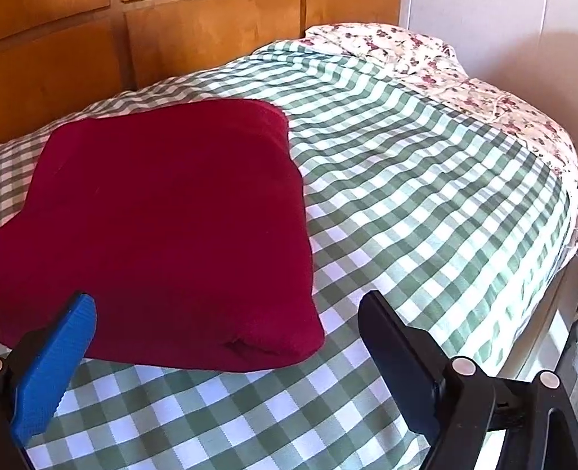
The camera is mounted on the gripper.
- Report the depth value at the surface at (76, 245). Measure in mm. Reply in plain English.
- Around 165 millimetres.
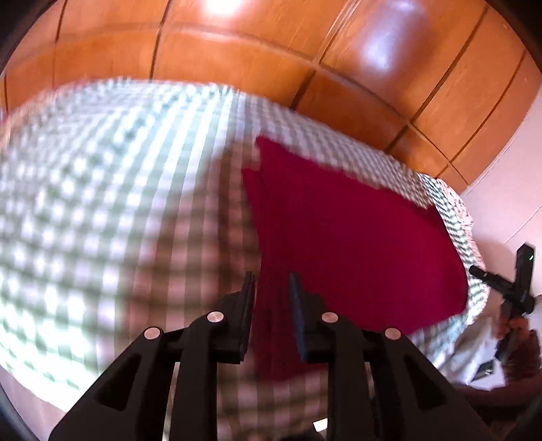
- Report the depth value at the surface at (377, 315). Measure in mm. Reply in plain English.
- Around 199 millimetres.
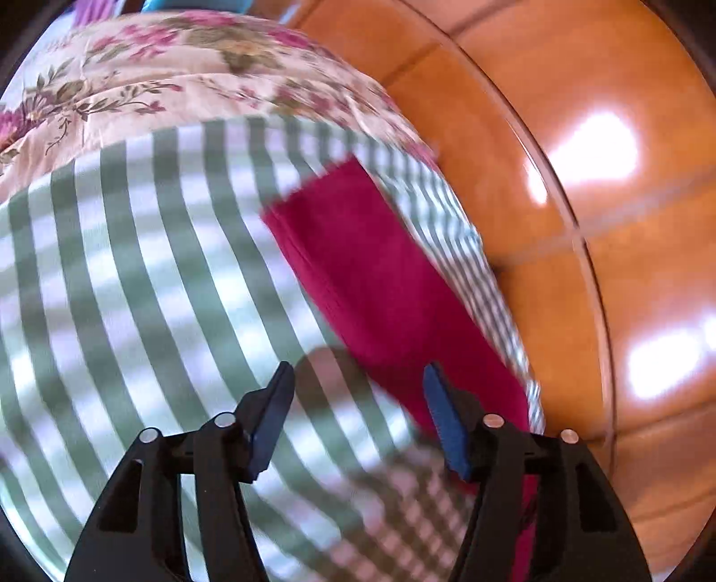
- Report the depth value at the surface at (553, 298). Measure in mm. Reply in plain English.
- Around 358 millimetres.
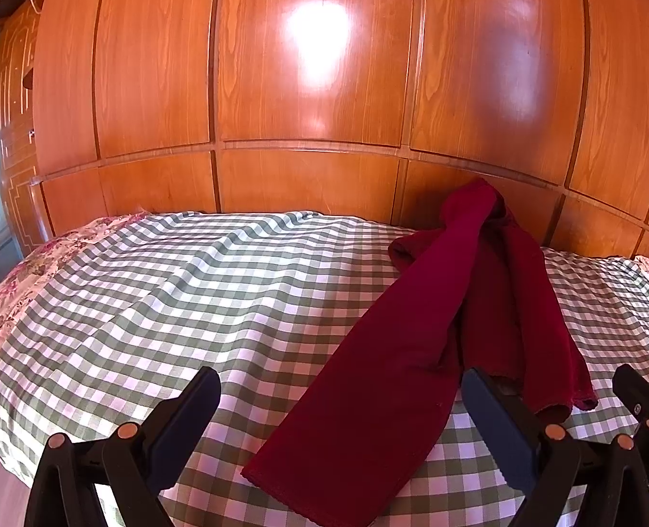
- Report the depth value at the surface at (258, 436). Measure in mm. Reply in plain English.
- Around 203 millimetres.
